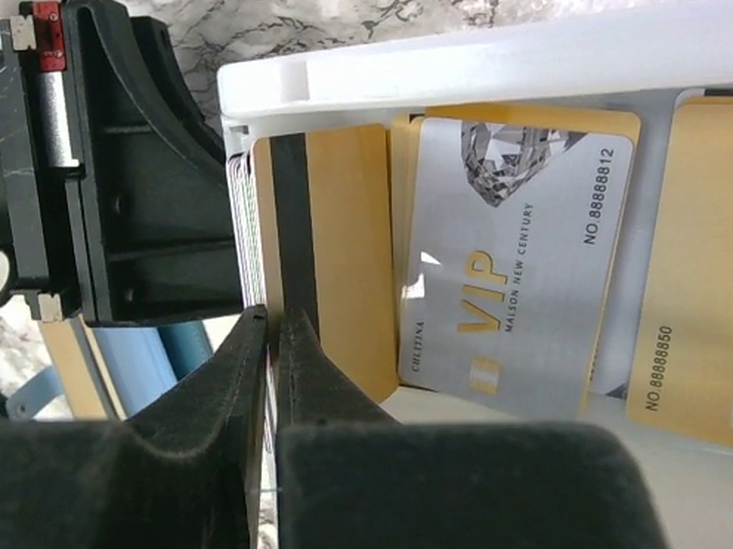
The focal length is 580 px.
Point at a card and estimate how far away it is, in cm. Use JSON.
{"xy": [519, 198], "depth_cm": 16.5}
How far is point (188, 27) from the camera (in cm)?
24.0
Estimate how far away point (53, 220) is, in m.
0.18
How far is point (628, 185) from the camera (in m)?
0.15
